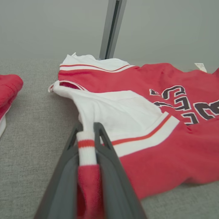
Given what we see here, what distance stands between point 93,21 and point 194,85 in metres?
0.464

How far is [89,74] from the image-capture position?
247mm

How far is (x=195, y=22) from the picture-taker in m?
0.692

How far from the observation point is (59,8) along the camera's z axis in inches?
20.03

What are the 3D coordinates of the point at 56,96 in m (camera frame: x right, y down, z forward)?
(-0.072, -0.019, 0.199)

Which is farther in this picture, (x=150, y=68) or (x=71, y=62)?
(x=150, y=68)

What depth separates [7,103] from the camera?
0.148 m

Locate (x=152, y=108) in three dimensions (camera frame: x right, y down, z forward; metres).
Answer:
(0.051, -0.001, 0.188)

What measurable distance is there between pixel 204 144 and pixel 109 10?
581 millimetres

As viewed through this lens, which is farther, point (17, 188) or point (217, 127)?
point (217, 127)

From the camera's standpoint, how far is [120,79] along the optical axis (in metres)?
0.254

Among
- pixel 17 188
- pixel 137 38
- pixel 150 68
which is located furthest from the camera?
pixel 137 38

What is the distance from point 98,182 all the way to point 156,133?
0.104 m

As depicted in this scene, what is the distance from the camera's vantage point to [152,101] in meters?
0.220

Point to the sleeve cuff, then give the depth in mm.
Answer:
[86, 149], 75 mm

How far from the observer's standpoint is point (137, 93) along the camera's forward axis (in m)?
0.230

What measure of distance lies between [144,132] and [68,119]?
0.086 meters

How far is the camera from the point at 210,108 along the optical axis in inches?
9.35
